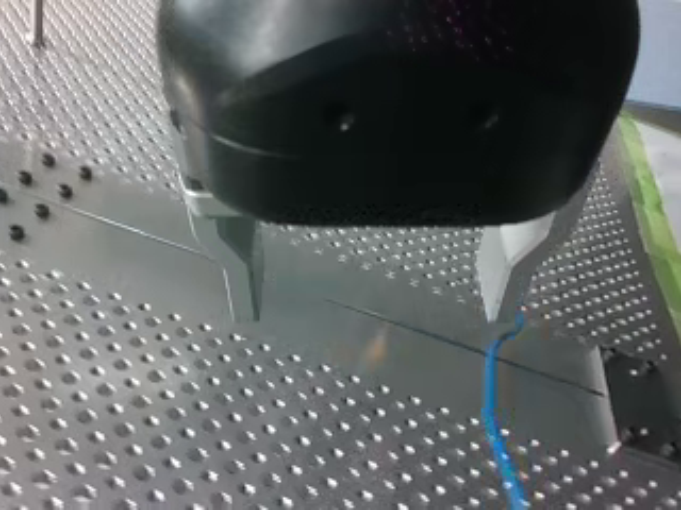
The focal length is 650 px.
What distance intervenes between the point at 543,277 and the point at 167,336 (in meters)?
0.34

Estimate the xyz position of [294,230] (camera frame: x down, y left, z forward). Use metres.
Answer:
(-0.020, 0.037, 0.516)

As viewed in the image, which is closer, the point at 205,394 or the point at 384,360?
the point at 205,394

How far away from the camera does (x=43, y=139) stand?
0.52 metres

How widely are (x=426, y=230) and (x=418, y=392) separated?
0.653 feet

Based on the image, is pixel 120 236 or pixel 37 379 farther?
pixel 120 236

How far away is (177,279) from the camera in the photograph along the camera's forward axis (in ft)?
1.41

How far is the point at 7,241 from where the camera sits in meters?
0.41

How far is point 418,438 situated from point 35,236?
27.8 cm

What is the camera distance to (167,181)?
520 mm

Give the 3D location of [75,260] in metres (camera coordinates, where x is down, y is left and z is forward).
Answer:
(0.003, 0.172, 0.417)

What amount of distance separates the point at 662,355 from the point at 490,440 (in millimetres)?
215

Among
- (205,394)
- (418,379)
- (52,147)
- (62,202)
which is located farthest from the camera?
(52,147)

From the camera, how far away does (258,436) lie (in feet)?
1.14

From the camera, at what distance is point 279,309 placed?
0.44 meters

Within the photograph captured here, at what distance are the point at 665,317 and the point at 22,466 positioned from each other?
20.32 inches

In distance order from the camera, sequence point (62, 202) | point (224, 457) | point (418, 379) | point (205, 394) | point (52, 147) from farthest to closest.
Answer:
point (52, 147) > point (62, 202) > point (418, 379) > point (205, 394) > point (224, 457)

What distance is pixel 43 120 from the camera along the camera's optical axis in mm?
539

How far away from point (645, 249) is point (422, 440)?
0.41 m

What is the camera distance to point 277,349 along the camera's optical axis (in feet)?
1.33

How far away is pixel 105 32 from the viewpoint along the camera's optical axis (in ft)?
2.36

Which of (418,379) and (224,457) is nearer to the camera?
(224,457)

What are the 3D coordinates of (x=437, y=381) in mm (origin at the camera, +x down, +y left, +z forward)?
(83, -64, 424)
